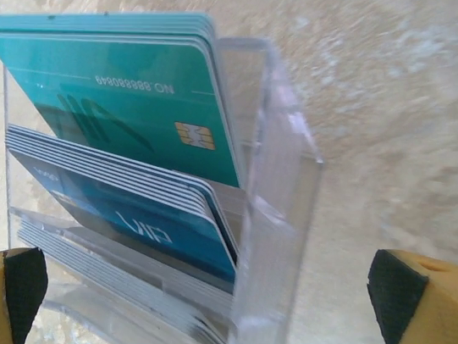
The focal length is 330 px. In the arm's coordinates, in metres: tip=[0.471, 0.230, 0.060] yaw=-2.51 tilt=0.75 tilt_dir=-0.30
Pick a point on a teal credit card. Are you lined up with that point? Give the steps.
Teal credit card: pixel (140, 97)
Spot straight below the gripper: (205, 264)
Offset right in the picture ~ -0.011 m
Offset up in the picture ~ 0.046 m
Picture right, in the arm's axes = (cos(yaw), sin(yaw)) = (cos(-2.51), sin(-2.51)) = (-0.807, -0.590)
Picture up, in the arm's axes = (-sin(yaw), cos(yaw)) = (0.590, -0.807)
Move = offset right * picture right + offset up * picture up = -0.011 * (-0.807, -0.590) + 0.046 * (0.590, -0.807) = (0.036, -0.031) m
New position = tip + move = (0.471, 0.230) + (0.036, -0.031) = (0.507, 0.199) m
Length of the move = sqrt(0.036**2 + (-0.031)**2) = 0.048 m
Lined up (within 0.02 m)? 0.048 >= 0.02, so no
